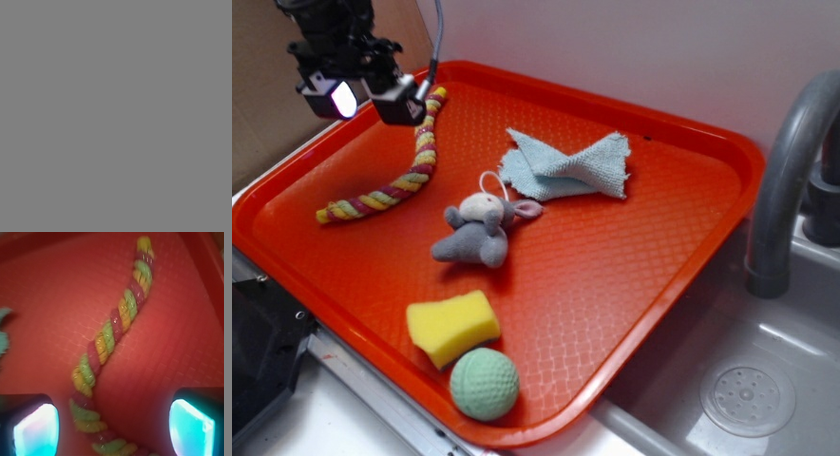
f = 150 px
At what distance from the camera does the surface at x=186, y=325 appear (inches)? Answer in JSON.
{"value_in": 5.2}
2 inches — is the surface at x=113, y=290 closer than that to the camera? Answer in JSON.
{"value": false}
how much behind the surface at x=96, y=446 is the surface at x=40, y=340
Use inches. Answer in JSON.
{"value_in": 0.9}
How far does the surface at x=26, y=309 sit from the surface at x=96, y=446 (inches)? Answer in JSON.
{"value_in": 4.9}
Along the viewing direction, how far away is the surface at x=26, y=309 (inches)? Answer in JSON.
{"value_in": 5.1}
distance camera the surface at x=146, y=316
Use inches. Answer in JSON.
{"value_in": 5.2}
